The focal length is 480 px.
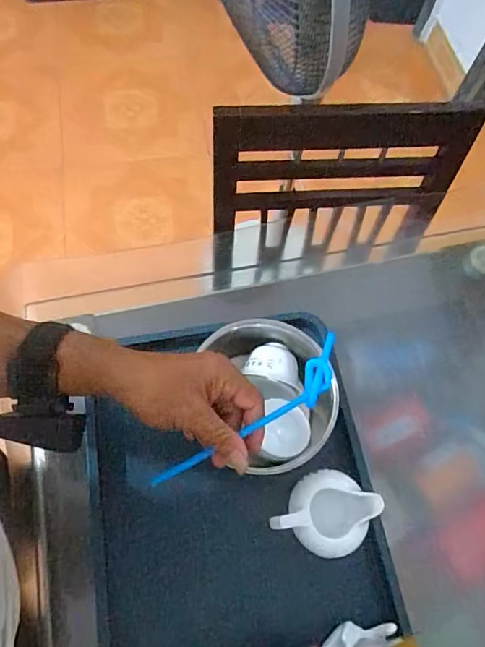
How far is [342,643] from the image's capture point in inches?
18.53

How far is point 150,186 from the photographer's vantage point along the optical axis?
5.342 ft

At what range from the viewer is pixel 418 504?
2.183 ft

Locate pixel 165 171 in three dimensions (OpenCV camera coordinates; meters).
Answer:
(-0.276, -0.542, 1.667)

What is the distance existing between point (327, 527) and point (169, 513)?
0.18 metres

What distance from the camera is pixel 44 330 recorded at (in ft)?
1.25

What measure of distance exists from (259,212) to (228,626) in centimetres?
49.3

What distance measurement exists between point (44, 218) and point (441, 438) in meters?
1.36

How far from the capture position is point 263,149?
578 millimetres

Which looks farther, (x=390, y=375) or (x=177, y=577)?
(x=390, y=375)

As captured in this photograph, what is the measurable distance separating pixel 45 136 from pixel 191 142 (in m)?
0.52

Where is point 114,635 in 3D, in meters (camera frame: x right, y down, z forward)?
(-0.138, 0.336, 0.541)

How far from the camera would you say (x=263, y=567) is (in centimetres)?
53.8

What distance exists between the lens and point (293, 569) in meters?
0.53

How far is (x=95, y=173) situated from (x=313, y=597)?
4.912ft

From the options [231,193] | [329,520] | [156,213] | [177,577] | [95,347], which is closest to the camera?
[95,347]

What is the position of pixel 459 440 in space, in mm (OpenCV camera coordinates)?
(297, 159, 668)

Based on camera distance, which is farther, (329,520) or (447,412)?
(447,412)

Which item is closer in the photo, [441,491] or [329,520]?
[329,520]

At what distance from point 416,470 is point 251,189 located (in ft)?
1.47

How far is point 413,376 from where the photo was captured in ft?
2.24

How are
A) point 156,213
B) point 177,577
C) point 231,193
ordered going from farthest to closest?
point 156,213
point 231,193
point 177,577

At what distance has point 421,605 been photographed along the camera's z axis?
0.62 m
